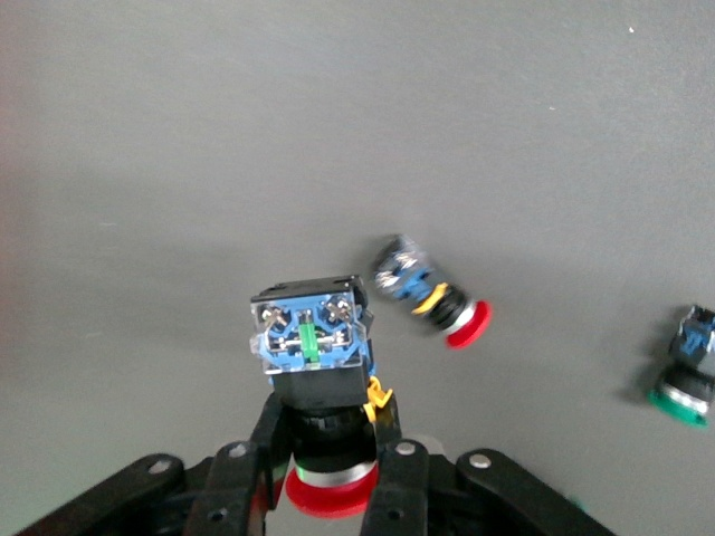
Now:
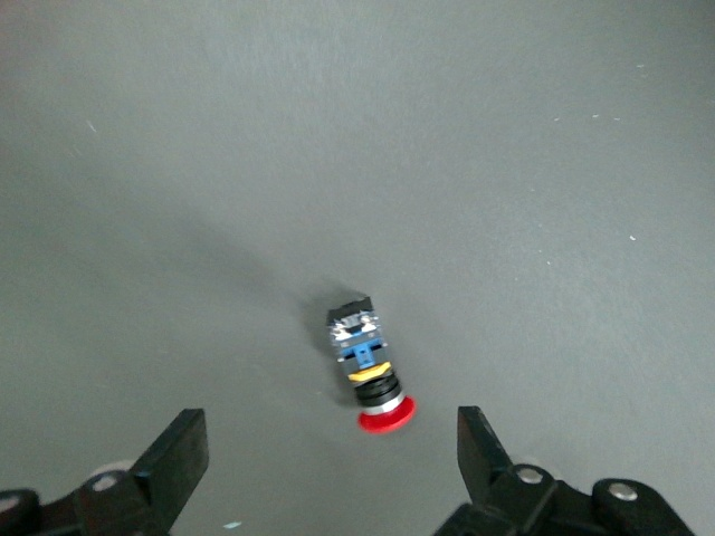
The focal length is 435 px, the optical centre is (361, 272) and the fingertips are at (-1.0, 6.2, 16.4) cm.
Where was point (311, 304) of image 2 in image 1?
[351, 265]
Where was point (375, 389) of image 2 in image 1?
[444, 310]
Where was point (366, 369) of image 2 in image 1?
[426, 298]
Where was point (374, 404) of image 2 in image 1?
[450, 324]
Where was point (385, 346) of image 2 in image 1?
[432, 271]
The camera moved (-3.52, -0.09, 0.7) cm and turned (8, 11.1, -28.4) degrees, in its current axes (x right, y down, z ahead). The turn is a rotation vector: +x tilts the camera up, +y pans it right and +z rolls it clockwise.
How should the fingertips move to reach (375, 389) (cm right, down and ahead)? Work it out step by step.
In image 1: (444, 310)
Lens distortion: small
Without the rotation = (444, 310) rotated by (-8, -11.1, 28.4) degrees = (320, 384)
Parallax in x = 320 - 375 = -55 px
Pixels from centre = 320 - 361 = -41 px
Depth = (focal length * move right - pixels from centre * move ahead) / parallax = (435 * (-3.52) - (-41) * 0.7) / (-55) = (-1531.2 - (-28.7)) / (-55) = -1502.5 / (-55) = 27.3 cm
Right of the camera = (x - centre x) * depth / focal length = (375 - 361) * 27.3 / 435 = 0.9 cm
Down from the camera = (y - centre y) * depth / focal length = (389 - 272) * 27.3 / 435 = 7.3 cm
Offset = (right, down, depth) - fingertips = (0.9, 7.3, 27.3) - (-1.0, 6.2, 16.4) = (1.9, 1.1, 10.9) cm
If I closed now, would that point be between the fingertips? no
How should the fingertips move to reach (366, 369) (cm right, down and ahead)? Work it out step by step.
In image 1: (426, 298)
Lens distortion: small
Without the rotation = (426, 298) rotated by (-8, -11.1, 28.4) degrees = (310, 365)
Parallax in x = 310 - 366 = -56 px
Pixels from centre = 310 - 361 = -51 px
Depth = (focal length * move right - pixels from centre * move ahead) / parallax = (435 * (-3.52) - (-51) * 0.7) / (-56) = (-1531.2 - (-35.7)) / (-56) = -1495.5 / (-56) = 26.7 cm
Right of the camera = (x - centre x) * depth / focal length = (366 - 361) * 26.7 / 435 = 0.3 cm
Down from the camera = (y - centre y) * depth / focal length = (369 - 272) * 26.7 / 435 = 6.0 cm
Offset = (right, down, depth) - fingertips = (0.3, 6.0, 26.7) - (-1.0, 6.2, 16.4) = (1.3, -0.2, 10.3) cm
If I closed now, would that point be between the fingertips? no
